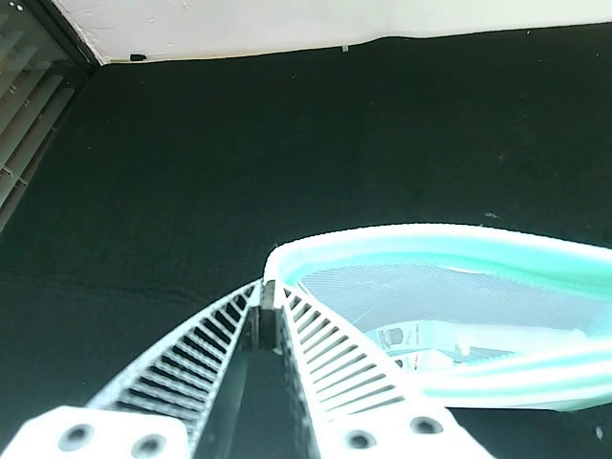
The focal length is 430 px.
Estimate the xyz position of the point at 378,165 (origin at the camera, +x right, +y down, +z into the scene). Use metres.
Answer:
(0.071, -0.062, 0.423)

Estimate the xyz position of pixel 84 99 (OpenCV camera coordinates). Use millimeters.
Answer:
(-288, -168, 565)

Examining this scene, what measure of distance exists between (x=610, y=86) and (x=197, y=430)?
1.545ft

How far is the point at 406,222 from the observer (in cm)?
38.4

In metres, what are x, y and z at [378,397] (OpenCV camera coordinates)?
(0.015, 0.034, 0.088)

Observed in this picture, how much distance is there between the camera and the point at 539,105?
41.1 cm

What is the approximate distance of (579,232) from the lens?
0.344 metres

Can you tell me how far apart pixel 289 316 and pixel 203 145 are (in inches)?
16.04

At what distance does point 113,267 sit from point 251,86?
0.257 meters

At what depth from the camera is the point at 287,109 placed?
0.487 m

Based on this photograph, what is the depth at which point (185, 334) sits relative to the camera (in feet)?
0.344

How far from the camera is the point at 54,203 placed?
19.48 inches

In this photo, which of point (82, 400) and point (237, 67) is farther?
point (237, 67)

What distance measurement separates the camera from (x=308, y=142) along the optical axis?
1.508ft

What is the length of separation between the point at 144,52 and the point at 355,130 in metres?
0.357

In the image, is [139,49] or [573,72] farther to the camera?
[139,49]

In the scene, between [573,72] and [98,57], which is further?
[98,57]

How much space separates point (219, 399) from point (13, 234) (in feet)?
1.628

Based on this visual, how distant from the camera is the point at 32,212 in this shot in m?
0.493

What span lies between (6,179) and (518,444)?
22.78 inches

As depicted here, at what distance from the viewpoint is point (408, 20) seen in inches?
19.53
